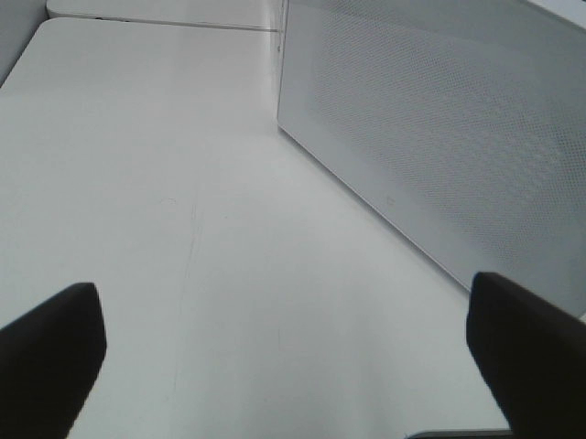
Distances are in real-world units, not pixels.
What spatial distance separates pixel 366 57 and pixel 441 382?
27.8 centimetres

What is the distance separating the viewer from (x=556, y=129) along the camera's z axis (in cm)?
29.0

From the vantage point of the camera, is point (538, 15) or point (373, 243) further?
point (373, 243)

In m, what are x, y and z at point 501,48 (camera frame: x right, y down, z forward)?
(0.136, -0.098, 0.296)

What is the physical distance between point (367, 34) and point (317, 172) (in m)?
0.178

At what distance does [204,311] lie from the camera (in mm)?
395

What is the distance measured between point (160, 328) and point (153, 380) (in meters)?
0.042

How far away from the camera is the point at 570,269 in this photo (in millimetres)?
322

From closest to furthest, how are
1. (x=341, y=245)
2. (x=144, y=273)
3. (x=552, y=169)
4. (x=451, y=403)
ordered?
1. (x=552, y=169)
2. (x=451, y=403)
3. (x=144, y=273)
4. (x=341, y=245)

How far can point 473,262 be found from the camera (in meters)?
0.396

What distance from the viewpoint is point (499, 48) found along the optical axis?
0.971 feet

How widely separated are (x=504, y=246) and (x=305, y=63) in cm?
25.2

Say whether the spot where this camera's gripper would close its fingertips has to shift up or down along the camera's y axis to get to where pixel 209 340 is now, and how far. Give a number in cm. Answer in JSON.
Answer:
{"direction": "down", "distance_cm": 8.6}

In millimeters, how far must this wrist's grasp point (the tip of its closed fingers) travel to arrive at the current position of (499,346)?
51

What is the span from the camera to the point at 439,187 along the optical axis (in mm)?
389

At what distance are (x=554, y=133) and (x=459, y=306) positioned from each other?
0.190 m

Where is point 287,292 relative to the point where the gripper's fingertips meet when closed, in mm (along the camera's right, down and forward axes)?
(-3, 53, 293)

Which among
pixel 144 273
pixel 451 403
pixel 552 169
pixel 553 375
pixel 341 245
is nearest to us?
pixel 553 375

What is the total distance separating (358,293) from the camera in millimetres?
419

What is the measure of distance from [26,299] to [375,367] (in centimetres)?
30.1

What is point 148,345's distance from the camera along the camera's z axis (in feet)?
1.221

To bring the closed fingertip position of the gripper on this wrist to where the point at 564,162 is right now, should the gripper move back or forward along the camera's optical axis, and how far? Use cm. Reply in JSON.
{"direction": "forward", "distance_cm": 17.4}

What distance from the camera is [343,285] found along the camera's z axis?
1.388ft

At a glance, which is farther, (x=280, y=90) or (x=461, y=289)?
(x=280, y=90)

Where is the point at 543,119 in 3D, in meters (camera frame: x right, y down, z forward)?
(0.162, -0.052, 0.294)

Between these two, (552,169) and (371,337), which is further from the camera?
(371,337)

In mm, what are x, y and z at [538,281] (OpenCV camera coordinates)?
(188, 62, 347)
